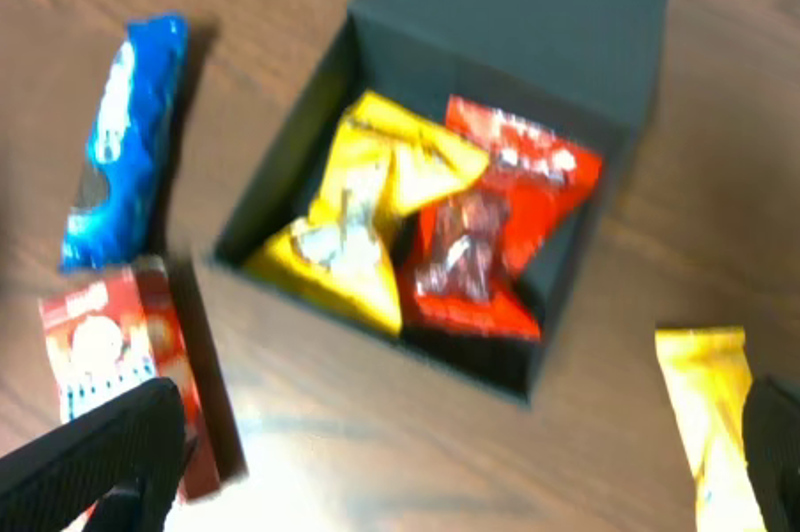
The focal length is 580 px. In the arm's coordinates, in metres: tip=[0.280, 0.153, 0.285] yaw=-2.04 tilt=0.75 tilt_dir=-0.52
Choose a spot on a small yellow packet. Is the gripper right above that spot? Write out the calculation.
Small yellow packet: at (402, 163)
Spot straight below the gripper: (435, 406)
Gap right in the image ≈ -0.022 m
Gap up in the image ≈ 0.146 m
Image right, in the arm's axes = (cos(yaw), sin(yaw)) = (cos(-2.04), sin(-2.04)) = (-0.452, -0.892)
Image up, in the arm's axes = (-sin(yaw), cos(yaw)) = (0.892, -0.452)
Move = gap right · image right + gap up · image up = -0.022 · (-0.452, -0.892) + 0.146 · (0.892, -0.452) = (0.140, -0.046) m
Goal = tip + move = (0.280, 0.153) + (0.140, -0.046) = (0.420, 0.107) m
Length of the move = √(0.140² + (-0.046)²) = 0.147 m
Lined up (within 0.02 m)? 0.147 ≥ 0.02, so no
